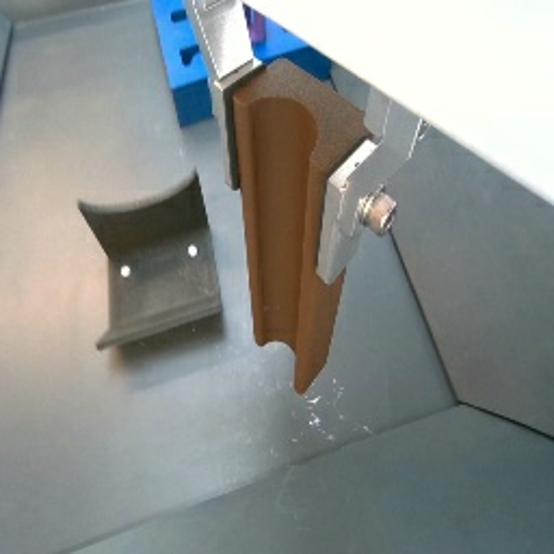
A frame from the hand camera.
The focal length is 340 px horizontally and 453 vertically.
Question: Compute the depth of point 221,394 in camera coordinates. [inches] Return JSON.
Answer: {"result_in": 13.1}

Question: From where this photo was taken, how far away is point 40,513? [inches] Return JSON.
Answer: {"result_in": 11.6}

Question: Which object lies further away from the lens, point 414,368 or point 104,198? Return JSON.
Answer: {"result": "point 104,198"}

Question: Need to know the nearer one: point 128,33 or point 33,286. Return JSON.
Answer: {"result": "point 33,286"}

Question: Estimate how far from the lens point 304,202 is. [inches] Return JSON.
Answer: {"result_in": 6.0}

Question: From point 221,394, how far is point 40,513? [inches] Return JSON.
Answer: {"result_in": 6.9}

